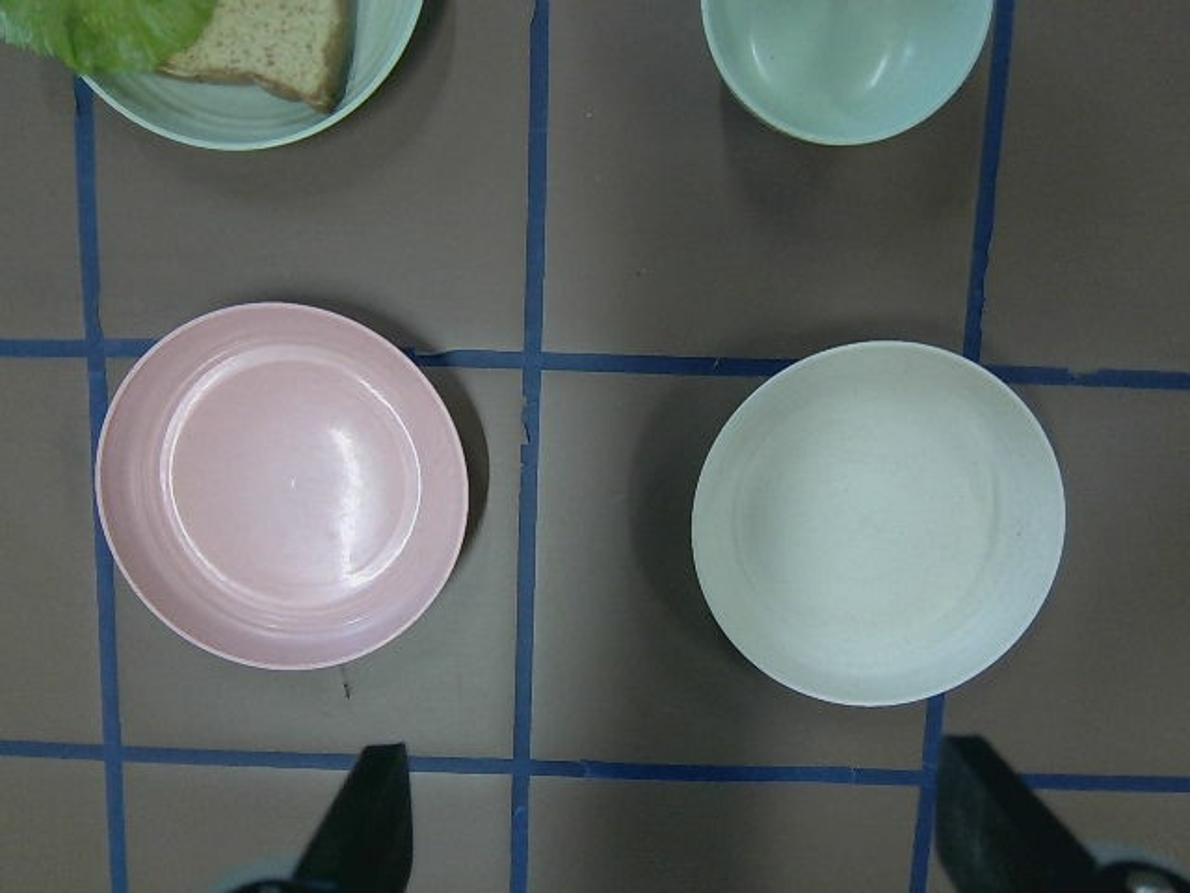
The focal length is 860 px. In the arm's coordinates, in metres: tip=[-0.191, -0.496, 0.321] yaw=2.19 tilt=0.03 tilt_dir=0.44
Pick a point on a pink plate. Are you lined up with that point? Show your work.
Pink plate: at (283, 473)
Where the gripper would land: (625, 471)
Offset right in the picture ≈ -0.195 m
Offset up in the picture ≈ 0.002 m
Picture right, in the arm's axes = (cos(yaw), sin(yaw)) = (cos(2.19), sin(2.19)) = (-0.580, 0.814)
Picture up, in the arm's axes = (-sin(yaw), cos(yaw)) = (-0.814, -0.580)
Move = offset right × picture right + offset up × picture up = -0.195 × (-0.580, 0.814) + 0.002 × (-0.814, -0.580) = (0.111, -0.160) m
Goal = tip + move = (-0.191, -0.496) + (0.111, -0.160) = (-0.080, -0.656) m
Length of the move = √(0.111² + (-0.160)²) = 0.195 m
Lined up (within 0.02 m)? 0.195 ≥ 0.02, so no
